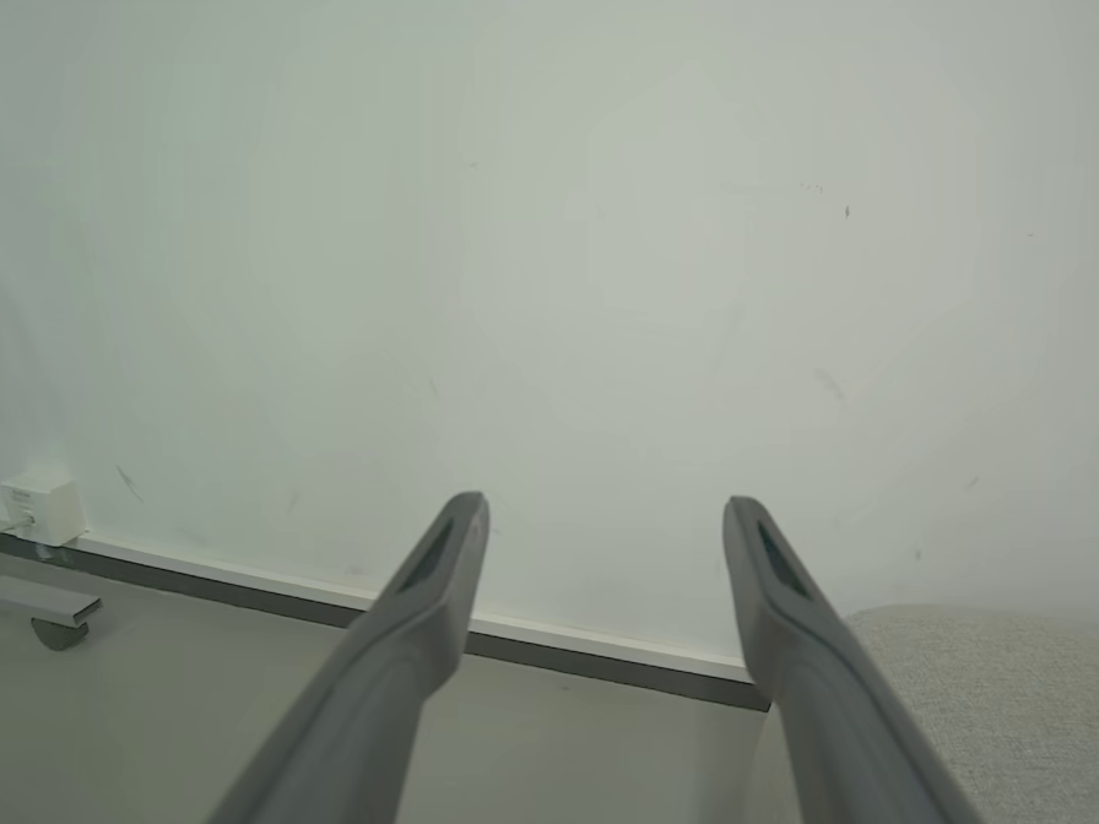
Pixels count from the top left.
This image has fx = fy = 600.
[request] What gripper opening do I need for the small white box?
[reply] 97 millimeters
